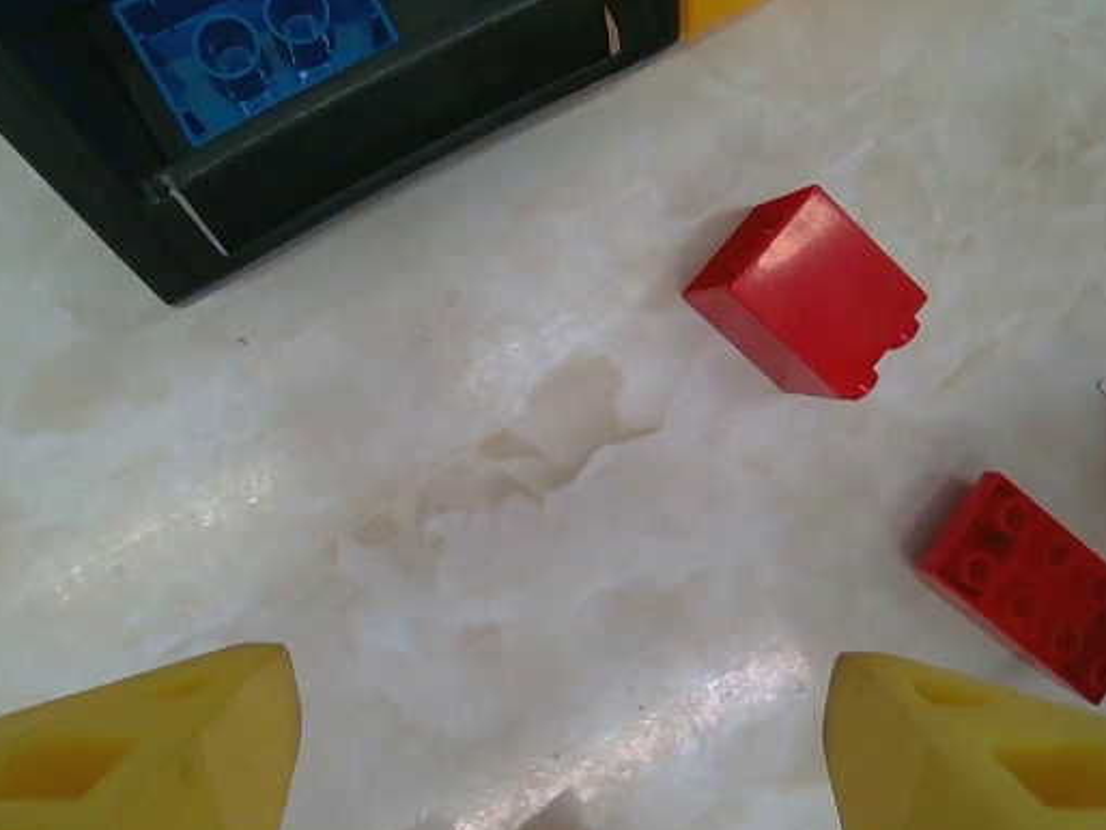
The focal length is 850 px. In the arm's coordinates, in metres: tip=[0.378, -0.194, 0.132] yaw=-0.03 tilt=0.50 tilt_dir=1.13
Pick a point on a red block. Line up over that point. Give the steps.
Red block: at (1008, 564)
Spot straight below the gripper: (461, 522)
Offset right in the picture: about 0.137 m
Offset up in the picture: about -0.012 m
Picture right, in the arm's axes = (cos(yaw), sin(yaw)) = (cos(-0.03), sin(-0.03)) = (1.000, -0.030)
Picture up, in the arm's axes = (-sin(yaw), cos(yaw)) = (0.030, 1.000)
Move = offset right * picture right + offset up * picture up = 0.137 * (1.000, -0.030) + (-0.012) * (0.030, 1.000) = (0.137, -0.016) m
New position = tip + move = (0.378, -0.194) + (0.137, -0.016) = (0.515, -0.210) m
Distance to move = sqrt(0.137^2 + (-0.016)^2) = 0.138 m
Lined up before the move (within 0.02 m)? 0.138 >= 0.02, so no
